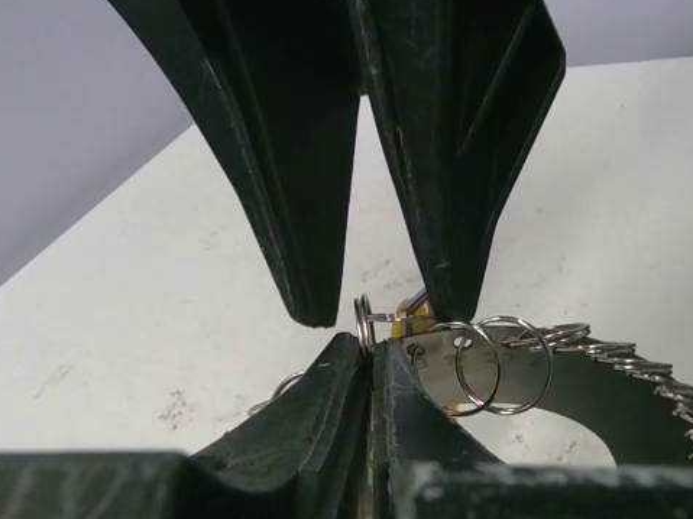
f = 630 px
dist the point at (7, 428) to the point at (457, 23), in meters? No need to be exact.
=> Estimated: 0.50 meters.
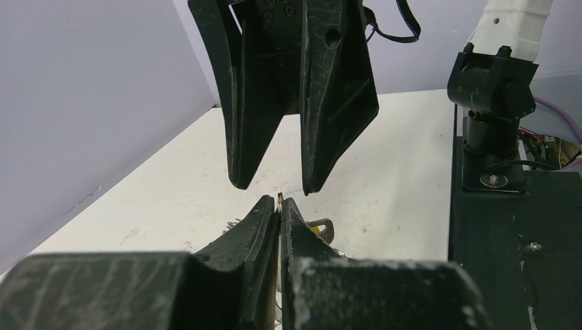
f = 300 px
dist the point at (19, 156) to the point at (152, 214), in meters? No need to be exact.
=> Estimated: 0.29 meters.
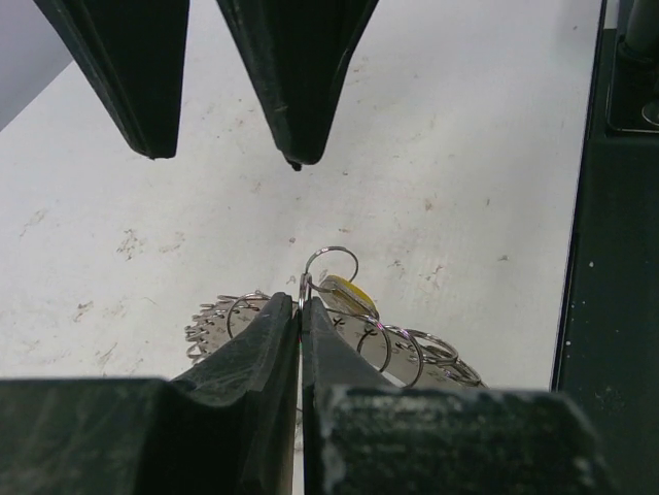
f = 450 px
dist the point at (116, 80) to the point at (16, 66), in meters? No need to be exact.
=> Estimated: 0.70 meters.
